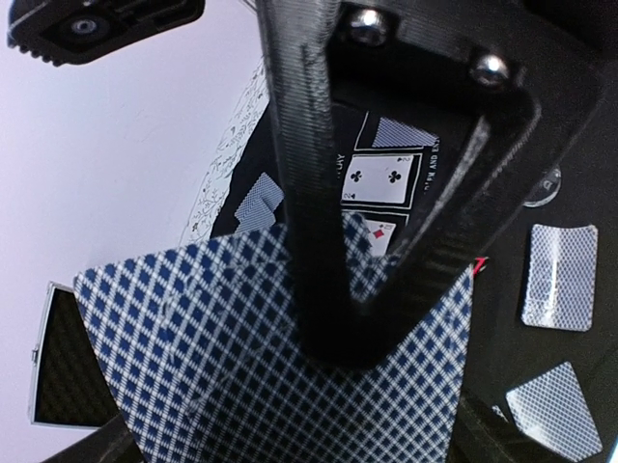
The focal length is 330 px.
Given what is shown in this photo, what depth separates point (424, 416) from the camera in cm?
6.7

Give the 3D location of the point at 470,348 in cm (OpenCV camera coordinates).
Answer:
(14.3, 10.6, 24.9)

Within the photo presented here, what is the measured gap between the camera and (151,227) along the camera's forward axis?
0.582 meters

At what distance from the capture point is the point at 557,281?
8.50 inches

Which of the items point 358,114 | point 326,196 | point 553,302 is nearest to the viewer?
point 326,196

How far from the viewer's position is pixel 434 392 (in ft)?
0.220

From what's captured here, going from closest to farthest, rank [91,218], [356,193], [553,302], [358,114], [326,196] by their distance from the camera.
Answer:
[326,196] → [553,302] → [356,193] → [358,114] → [91,218]

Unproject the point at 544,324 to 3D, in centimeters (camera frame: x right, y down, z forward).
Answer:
(19.1, 7.8, 21.0)

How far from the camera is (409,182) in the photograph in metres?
0.350

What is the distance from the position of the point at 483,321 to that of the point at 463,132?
0.806 feet

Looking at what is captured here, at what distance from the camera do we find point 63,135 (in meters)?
0.438

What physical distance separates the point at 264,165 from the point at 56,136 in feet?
1.210

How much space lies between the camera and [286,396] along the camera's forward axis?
0.063 metres

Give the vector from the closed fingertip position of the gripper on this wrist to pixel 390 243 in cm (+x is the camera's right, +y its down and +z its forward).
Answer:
(8.8, -3.5, 24.4)

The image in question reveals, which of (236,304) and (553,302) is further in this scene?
(553,302)

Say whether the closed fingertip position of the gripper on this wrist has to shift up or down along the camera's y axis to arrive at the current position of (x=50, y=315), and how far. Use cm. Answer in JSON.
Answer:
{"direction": "down", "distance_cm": 6.3}

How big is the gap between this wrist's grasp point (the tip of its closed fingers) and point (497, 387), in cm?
22.0

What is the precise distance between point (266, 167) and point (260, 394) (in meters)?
0.482

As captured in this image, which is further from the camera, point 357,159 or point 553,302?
point 357,159

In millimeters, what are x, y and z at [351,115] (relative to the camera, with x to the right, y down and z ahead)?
(64, -160, 447)

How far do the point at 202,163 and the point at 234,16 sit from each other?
36.8cm

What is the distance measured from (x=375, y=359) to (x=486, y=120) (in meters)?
0.052

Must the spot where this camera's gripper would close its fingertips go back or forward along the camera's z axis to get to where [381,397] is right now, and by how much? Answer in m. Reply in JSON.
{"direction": "back", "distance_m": 0.028}

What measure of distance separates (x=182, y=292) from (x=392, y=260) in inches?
1.63

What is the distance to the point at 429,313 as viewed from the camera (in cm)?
6.6

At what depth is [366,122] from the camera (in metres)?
0.424
